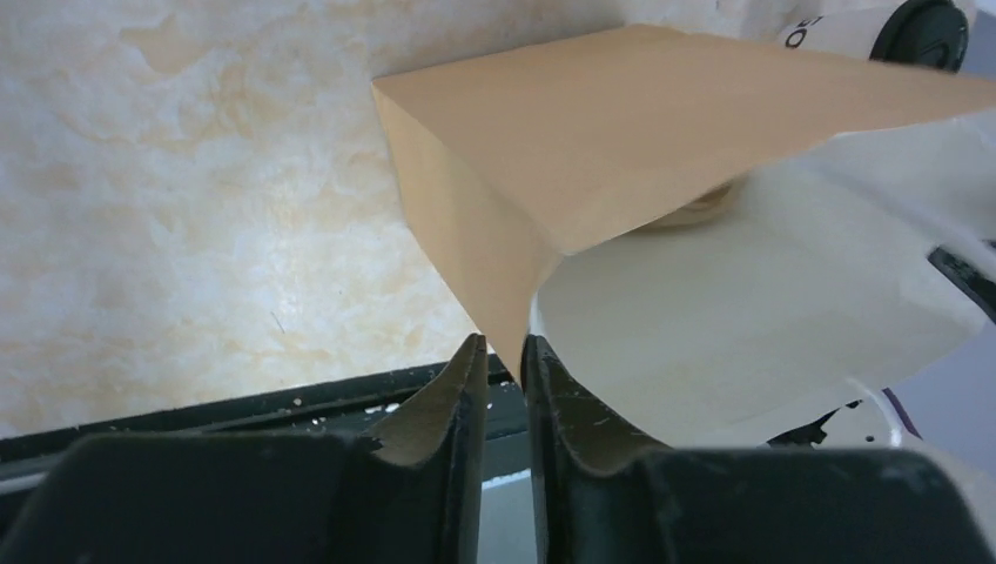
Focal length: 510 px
[request] Align with the black lid: left or right? Reply in plain English.
[reply] In the photo, the black lid is found to the right of the gripper.
